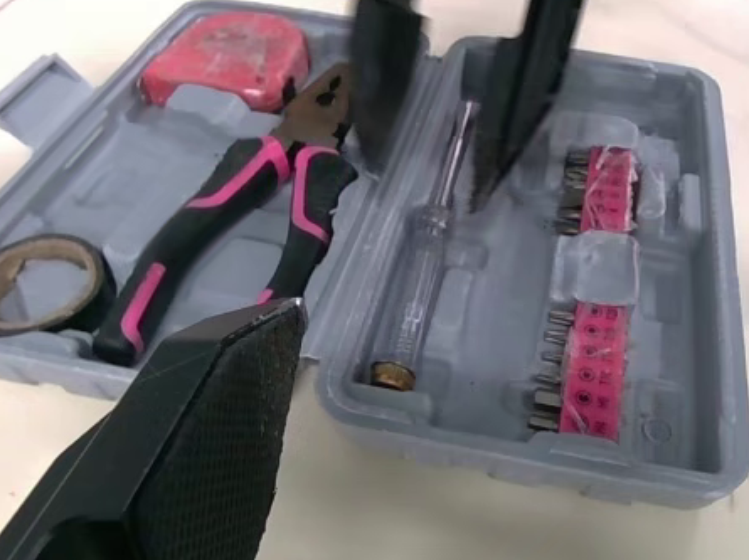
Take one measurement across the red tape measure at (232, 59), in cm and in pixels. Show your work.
Physical size ≈ 6.2 cm
Opposite edges: (159, 54), (308, 65)
Size in pixels = √((308 - 159)² + (65 - 54)²) = 149 px
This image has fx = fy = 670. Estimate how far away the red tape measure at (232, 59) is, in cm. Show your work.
Distance from the camera = focal length · physical size / size in pixels = 670 · 6.2 / 149 = 27.9 cm
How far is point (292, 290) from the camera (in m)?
0.21
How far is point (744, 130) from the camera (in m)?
0.30
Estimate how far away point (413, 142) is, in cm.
25.7
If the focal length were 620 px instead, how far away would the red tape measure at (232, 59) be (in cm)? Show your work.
Distance from the camera = focal length · physical size / size in pixels = 620 · 6.2 / 149 = 25.8 cm
